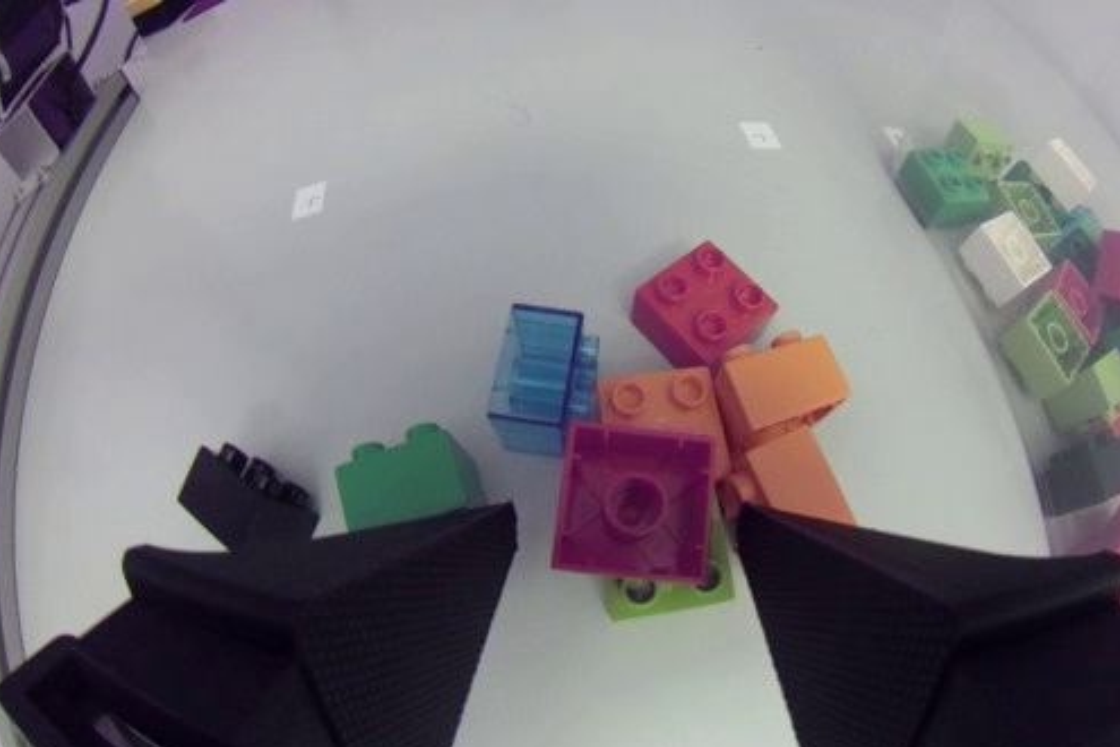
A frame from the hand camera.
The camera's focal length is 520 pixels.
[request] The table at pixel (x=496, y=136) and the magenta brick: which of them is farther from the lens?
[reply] table
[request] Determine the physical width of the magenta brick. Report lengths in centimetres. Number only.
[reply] 3
